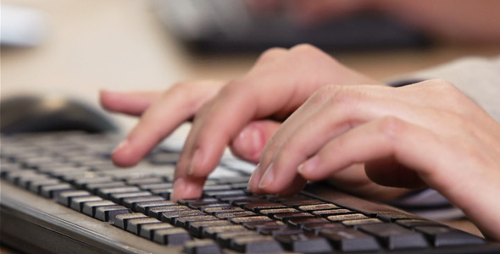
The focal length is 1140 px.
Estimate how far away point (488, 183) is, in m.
0.399
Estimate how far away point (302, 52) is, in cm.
54.3
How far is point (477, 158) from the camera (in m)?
0.401
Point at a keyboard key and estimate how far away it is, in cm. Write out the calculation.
Position in the image: (449, 236)
Edges: (415, 229), (484, 242)
Span in the image = sqrt((484 - 415)**2 + (242 - 229)**2) = 70 px
True span ~ 2.3 cm
Distance from the camera = focal length * true span / span in the image = 1140 * 2.3 / 70 = 37.5 cm
